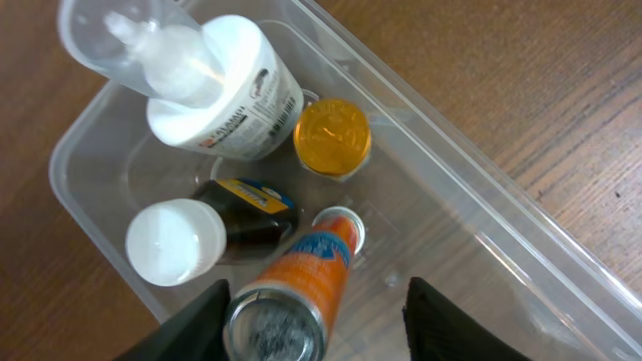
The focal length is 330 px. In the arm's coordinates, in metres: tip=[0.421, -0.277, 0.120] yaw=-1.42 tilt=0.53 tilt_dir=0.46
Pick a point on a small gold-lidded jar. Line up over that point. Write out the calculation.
Small gold-lidded jar: pixel (333, 138)
Spot straight below the gripper: (318, 296)
Offset right in the image ≈ -0.005 m (measured in the arm's xy plane; from this camera angle, the point appears right of the landing spot)
Offset up in the image ≈ 0.059 m
Image right, in the arm's axes = (cos(yaw), sin(yaw)) = (cos(-1.42), sin(-1.42)) = (0.150, -0.989)
Image up, in the arm's axes = (-sin(yaw), cos(yaw)) = (0.989, 0.150)
Move = offset right × image right + offset up × image up = -0.005 × (0.150, -0.989) + 0.059 × (0.989, 0.150) = (0.058, 0.014) m
New position = tip + move = (0.421, -0.277) + (0.058, 0.014) = (0.479, -0.263) m
Distance to move = √(0.058² + 0.014²) = 0.060 m
Lined up before the move (within 0.02 m)? 0.060 ≥ 0.02, so no
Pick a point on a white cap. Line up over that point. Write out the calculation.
White cap: pixel (175, 244)
Spot straight below the gripper: (318, 296)
Offset right in the image ≈ -0.054 m
Offset up in the image ≈ 0.012 m
Image right, in the arm's axes = (cos(yaw), sin(yaw)) = (cos(-1.42), sin(-1.42)) = (0.150, -0.989)
Image up, in the arm's axes = (-sin(yaw), cos(yaw)) = (0.989, 0.150)
Move = offset right × image right + offset up × image up = -0.054 × (0.150, -0.989) + 0.012 × (0.989, 0.150) = (0.004, 0.055) m
New position = tip + move = (0.421, -0.277) + (0.004, 0.055) = (0.425, -0.222) m
Distance to move = √(0.004² + 0.055²) = 0.055 m
Lined up before the move (within 0.02 m)? 0.055 ≥ 0.02, so no
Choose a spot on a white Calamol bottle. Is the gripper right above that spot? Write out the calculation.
White Calamol bottle: pixel (208, 70)
Spot straight below the gripper: (318, 296)
Offset right in the image ≈ -0.044 m
Offset up in the image ≈ 0.075 m
Image right, in the arm's axes = (cos(yaw), sin(yaw)) = (cos(-1.42), sin(-1.42)) = (0.150, -0.989)
Image up, in the arm's axes = (-sin(yaw), cos(yaw)) = (0.989, 0.150)
Move = offset right × image right + offset up × image up = -0.044 × (0.150, -0.989) + 0.075 × (0.989, 0.150) = (0.068, 0.055) m
New position = tip + move = (0.421, -0.277) + (0.068, 0.055) = (0.489, -0.222) m
Distance to move = √(0.068² + 0.055²) = 0.087 m
Lined up (within 0.02 m)? 0.087 ≥ 0.02, so no
